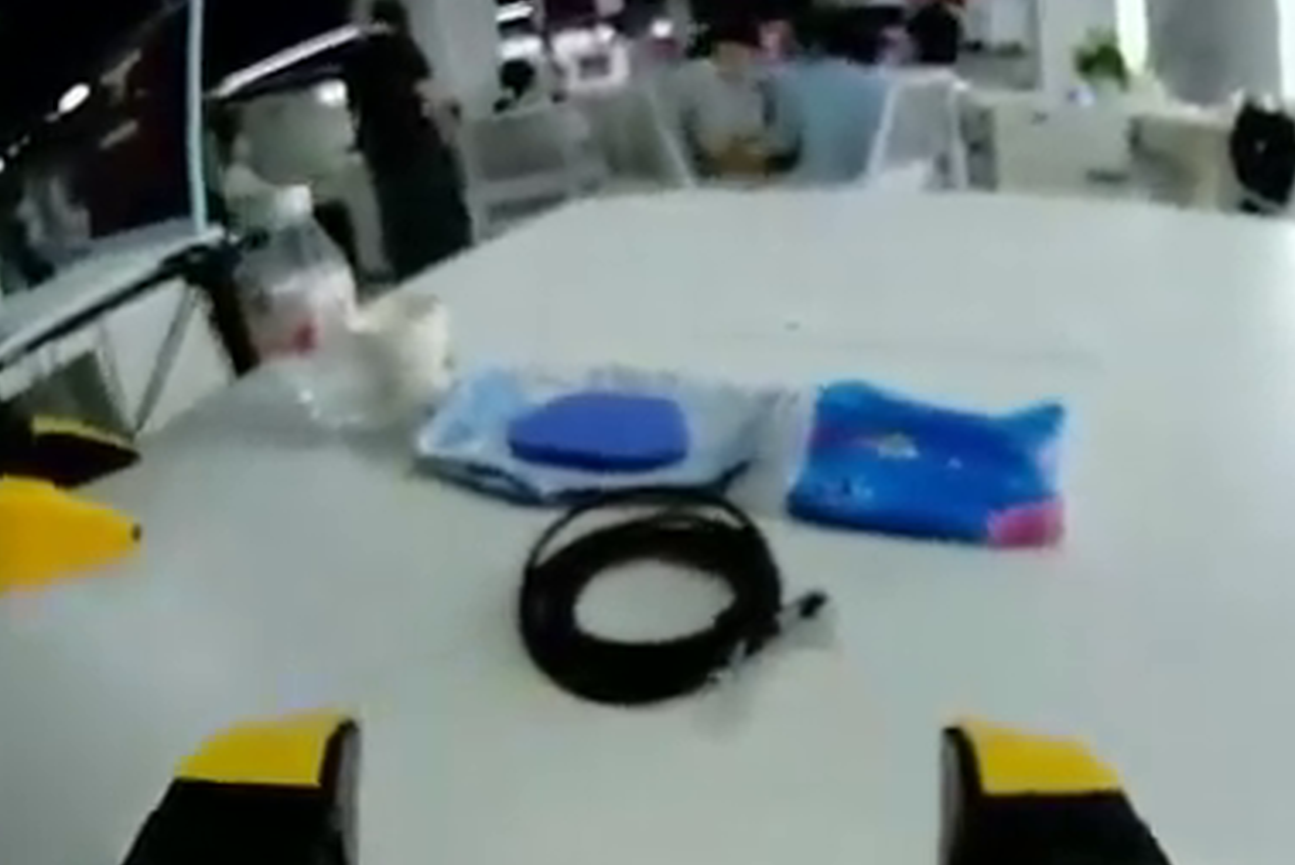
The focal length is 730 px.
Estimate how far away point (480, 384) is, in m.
0.471
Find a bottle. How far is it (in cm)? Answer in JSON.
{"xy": [298, 282], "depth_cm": 45.1}
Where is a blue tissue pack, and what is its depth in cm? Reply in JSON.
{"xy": [896, 466], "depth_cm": 33.5}
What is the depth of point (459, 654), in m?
0.284
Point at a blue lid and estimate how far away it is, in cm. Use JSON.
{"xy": [609, 432], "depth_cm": 41.2}
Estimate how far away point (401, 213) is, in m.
3.466
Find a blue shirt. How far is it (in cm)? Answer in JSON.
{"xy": [828, 100], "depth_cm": 200.6}
